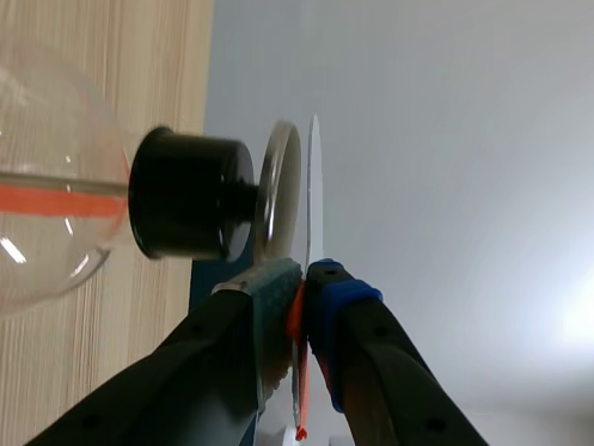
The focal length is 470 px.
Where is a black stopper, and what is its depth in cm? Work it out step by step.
Position in the image: (193, 194)
Opposite edges: (180, 254), (203, 136)
Size in the image = √((203 - 180)² + (254 - 136)²) = 120 px
Physical size ≈ 3.4 cm
Distance = focal length × physical size / size in the image = 470 × 3.4 / 120 = 13.3 cm
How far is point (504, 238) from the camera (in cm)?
137.1
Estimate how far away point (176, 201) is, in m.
0.124
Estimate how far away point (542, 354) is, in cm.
197.5
